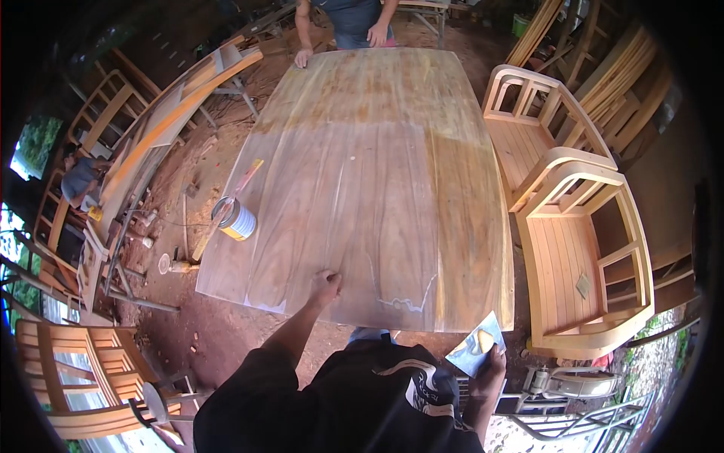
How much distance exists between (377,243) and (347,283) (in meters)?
0.137

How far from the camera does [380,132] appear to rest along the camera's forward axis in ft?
2.584

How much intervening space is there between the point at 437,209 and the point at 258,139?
2.499 ft

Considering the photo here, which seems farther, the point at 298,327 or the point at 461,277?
the point at 461,277

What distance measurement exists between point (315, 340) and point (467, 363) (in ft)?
3.550

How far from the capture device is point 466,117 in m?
0.770

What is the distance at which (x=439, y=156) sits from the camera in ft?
2.355

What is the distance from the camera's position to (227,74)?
106.5 centimetres

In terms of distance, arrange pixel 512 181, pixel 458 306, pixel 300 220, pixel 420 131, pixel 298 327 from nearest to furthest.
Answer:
pixel 298 327
pixel 458 306
pixel 300 220
pixel 420 131
pixel 512 181

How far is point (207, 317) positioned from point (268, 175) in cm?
127.7

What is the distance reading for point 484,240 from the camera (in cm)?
60.1

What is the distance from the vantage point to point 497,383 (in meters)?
0.300

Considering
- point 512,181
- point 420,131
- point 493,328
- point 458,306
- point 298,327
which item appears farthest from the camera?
point 512,181

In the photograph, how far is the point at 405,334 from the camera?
1222 millimetres

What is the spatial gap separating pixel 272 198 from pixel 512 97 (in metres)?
2.222

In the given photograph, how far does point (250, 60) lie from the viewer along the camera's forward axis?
1092 mm

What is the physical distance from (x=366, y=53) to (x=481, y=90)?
7.084 ft

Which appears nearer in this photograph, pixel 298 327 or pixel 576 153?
pixel 298 327

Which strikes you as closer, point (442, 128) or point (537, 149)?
point (442, 128)

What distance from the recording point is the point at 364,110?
0.845 m

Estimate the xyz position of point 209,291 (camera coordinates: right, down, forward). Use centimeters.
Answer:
(-48.2, 18.3, 64.2)

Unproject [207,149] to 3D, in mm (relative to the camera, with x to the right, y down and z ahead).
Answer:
(-1703, -997, 2145)

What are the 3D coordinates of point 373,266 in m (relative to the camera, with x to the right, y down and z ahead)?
(0.050, 0.081, 0.618)
